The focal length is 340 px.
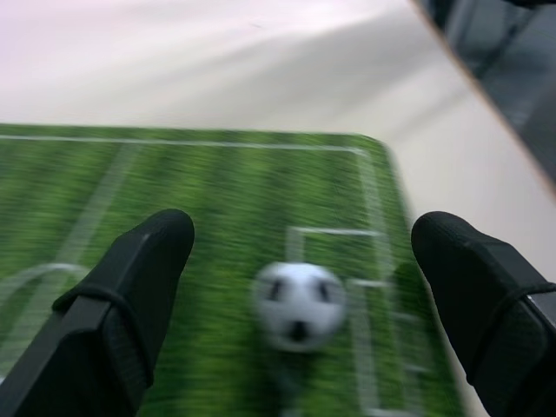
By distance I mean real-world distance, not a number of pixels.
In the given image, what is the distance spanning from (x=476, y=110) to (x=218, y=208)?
14.7 cm

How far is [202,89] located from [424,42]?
0.544 ft

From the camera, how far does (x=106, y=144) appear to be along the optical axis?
16.5cm

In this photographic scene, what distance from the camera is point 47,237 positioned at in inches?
4.85

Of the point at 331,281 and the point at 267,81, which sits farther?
the point at 267,81

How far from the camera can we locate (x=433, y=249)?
92 mm

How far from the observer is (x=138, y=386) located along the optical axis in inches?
2.65

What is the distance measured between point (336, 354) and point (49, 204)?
123 millimetres

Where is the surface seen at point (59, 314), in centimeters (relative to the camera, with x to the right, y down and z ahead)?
(-3.9, 1.9, 6.0)

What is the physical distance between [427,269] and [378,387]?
34mm

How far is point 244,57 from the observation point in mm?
240

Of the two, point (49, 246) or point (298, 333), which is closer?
point (298, 333)

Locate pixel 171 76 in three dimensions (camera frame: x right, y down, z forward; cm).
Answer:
(-7.0, -8.9, 22.5)

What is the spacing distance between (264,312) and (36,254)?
86 mm

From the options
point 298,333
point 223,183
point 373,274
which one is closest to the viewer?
point 298,333

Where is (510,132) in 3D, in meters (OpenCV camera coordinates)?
(0.115, -0.038, 0.167)

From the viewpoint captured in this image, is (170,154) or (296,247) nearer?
(296,247)

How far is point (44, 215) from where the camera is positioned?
0.131m

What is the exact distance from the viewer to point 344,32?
0.872 feet

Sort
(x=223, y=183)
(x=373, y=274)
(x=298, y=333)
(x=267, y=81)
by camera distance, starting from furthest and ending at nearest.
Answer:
(x=267, y=81), (x=223, y=183), (x=373, y=274), (x=298, y=333)

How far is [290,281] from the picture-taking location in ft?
0.292

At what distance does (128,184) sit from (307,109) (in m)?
0.099

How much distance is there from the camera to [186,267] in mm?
112
